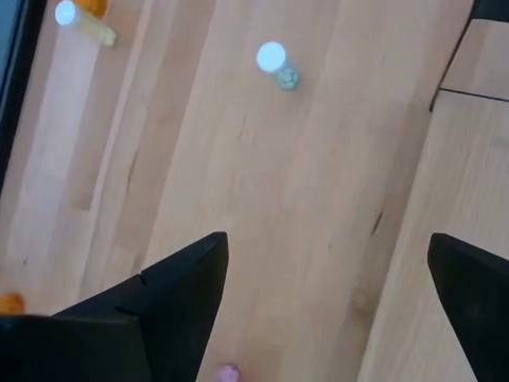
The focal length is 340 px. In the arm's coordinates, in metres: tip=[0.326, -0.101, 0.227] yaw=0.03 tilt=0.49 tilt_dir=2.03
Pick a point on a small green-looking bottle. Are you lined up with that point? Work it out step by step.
Small green-looking bottle: at (273, 59)
Spot straight below the gripper: (359, 234)
Error right in the image ≈ -0.068 m
Error up in the image ≈ 0.154 m
Image right, in the arm's axes = (cos(yaw), sin(yaw)) = (cos(0.03), sin(0.03)) = (1.000, 0.030)
Image up, in the arm's axes = (-sin(yaw), cos(yaw)) = (-0.030, 1.000)
Move = error right · image right + error up · image up = -0.068 · (1.000, 0.030) + 0.154 · (-0.030, 1.000) = (-0.073, 0.152) m
Goal = tip + move = (0.326, -0.101) + (-0.073, 0.152) = (0.253, 0.051) m
Distance to move = √((-0.073)² + 0.152²) = 0.169 m
Lined up (within 0.02 m)? 0.169 ≥ 0.02, so no
